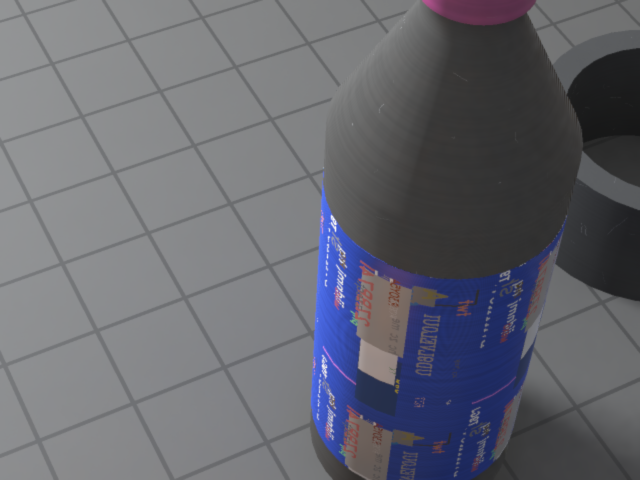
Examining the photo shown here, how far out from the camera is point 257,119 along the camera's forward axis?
1.907 ft

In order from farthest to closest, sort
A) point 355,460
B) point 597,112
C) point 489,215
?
point 597,112
point 355,460
point 489,215

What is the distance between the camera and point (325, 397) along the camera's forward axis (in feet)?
1.469

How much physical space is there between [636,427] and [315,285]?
12.6cm

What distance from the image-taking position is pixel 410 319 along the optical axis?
38.8 cm

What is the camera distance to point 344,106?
370 millimetres

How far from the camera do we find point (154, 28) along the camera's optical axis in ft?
2.016

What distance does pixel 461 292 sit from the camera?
1.236ft

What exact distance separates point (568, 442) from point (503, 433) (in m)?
0.044

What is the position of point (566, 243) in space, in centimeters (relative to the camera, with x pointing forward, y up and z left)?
(52.6, -0.1, -9.1)

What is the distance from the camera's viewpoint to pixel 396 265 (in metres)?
0.374

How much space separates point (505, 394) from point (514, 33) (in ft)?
0.430

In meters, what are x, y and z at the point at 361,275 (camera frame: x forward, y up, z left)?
(0.386, -0.010, -0.011)

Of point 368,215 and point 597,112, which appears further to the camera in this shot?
point 597,112

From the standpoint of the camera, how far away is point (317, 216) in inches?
21.61

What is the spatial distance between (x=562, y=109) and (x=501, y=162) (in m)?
0.025

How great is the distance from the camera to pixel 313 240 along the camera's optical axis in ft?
1.775

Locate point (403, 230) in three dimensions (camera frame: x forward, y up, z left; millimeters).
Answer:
(362, 2, -21)

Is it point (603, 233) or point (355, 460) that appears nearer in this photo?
point (355, 460)

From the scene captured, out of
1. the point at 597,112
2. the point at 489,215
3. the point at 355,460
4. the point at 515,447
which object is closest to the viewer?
the point at 489,215

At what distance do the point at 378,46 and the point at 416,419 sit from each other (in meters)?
0.119
